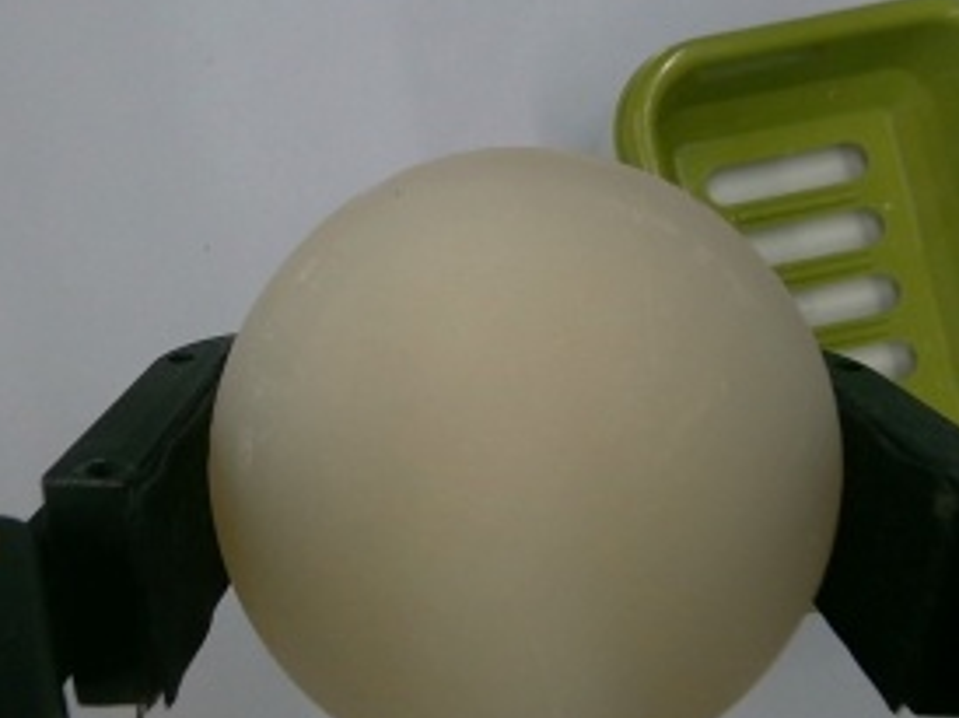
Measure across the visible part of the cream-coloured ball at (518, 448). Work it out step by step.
True size ≈ 5.9 cm
Edge pixels: (215, 448), (838, 448)
Apparent size = 838 - 215 = 623 px
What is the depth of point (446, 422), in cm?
6.5
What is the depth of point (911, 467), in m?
0.068
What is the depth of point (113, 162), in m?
0.207
